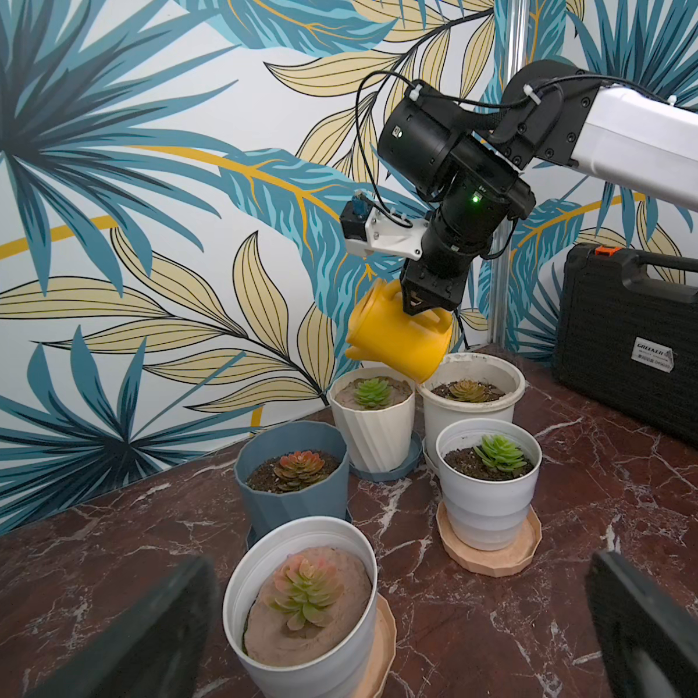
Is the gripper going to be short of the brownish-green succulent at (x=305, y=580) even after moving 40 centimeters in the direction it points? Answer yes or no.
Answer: No
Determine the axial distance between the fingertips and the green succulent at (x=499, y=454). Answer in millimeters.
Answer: 319 millimeters forward.
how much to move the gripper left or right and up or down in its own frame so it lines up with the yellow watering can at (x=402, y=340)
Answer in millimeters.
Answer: Move 3 millimeters right and 131 millimeters down.
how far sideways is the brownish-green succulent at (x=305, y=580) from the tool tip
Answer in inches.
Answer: About 3.3 inches left.
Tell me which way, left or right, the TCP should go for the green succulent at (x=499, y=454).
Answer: Hmm, right.
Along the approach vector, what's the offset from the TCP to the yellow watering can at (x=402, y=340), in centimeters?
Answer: Close to 38.9 centimeters.
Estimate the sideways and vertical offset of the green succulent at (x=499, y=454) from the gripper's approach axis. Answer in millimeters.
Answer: You'd move 125 millimeters right and 246 millimeters down.
